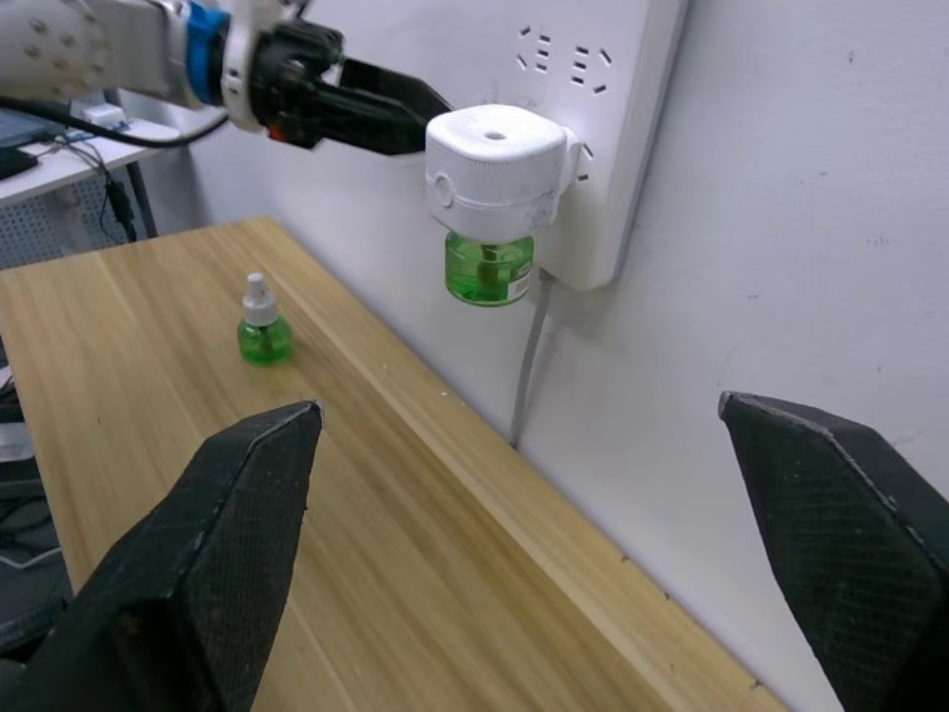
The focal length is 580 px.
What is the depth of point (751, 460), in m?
0.095
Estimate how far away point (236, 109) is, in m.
0.292
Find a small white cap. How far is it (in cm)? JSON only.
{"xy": [261, 312], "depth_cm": 47.3}
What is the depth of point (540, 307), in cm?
38.8
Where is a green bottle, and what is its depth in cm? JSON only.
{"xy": [485, 275], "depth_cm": 27.0}
